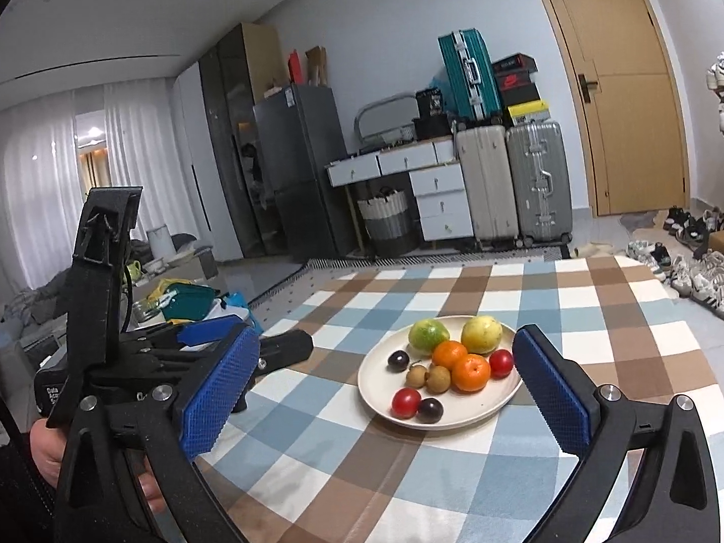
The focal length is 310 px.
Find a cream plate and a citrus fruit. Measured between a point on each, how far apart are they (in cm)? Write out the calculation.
Cream plate: pixel (378, 385), depth ≈ 34.7 cm
Citrus fruit: pixel (428, 332), depth ≈ 37.4 cm
Gap in the image plane ≈ 8.6 cm
Depth gap = 37.4 - 34.7 = 2.7 cm
Straight-line distance = √(gap in the image plane² + depth gap²) = √(8.6² + 2.7²) = 9.0 cm
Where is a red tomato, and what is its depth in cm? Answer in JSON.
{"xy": [406, 400], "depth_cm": 28.5}
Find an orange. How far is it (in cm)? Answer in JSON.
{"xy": [471, 371], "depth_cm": 30.1}
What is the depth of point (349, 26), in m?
2.67
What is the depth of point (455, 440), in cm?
25.0
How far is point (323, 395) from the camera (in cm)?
35.7
